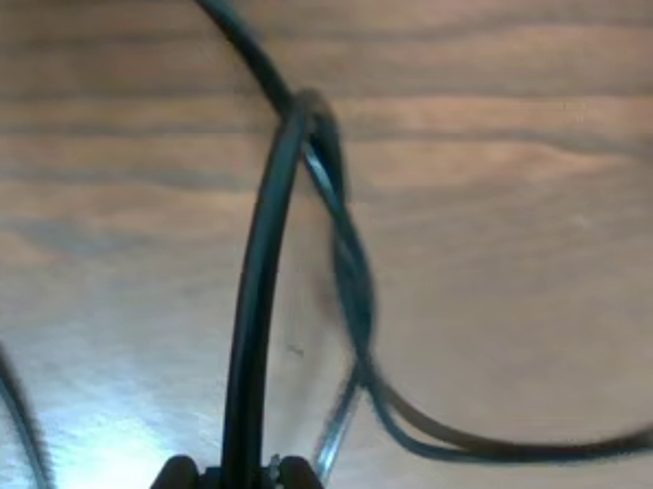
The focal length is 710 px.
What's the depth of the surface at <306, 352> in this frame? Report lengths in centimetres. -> 23.0 centimetres.
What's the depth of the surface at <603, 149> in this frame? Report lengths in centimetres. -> 26.3 centimetres.
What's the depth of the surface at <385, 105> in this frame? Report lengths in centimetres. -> 23.5 centimetres.
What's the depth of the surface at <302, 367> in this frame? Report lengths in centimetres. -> 23.0 centimetres.
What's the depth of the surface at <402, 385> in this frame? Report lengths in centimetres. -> 24.2 centimetres.
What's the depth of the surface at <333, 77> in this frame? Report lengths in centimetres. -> 22.9 centimetres.
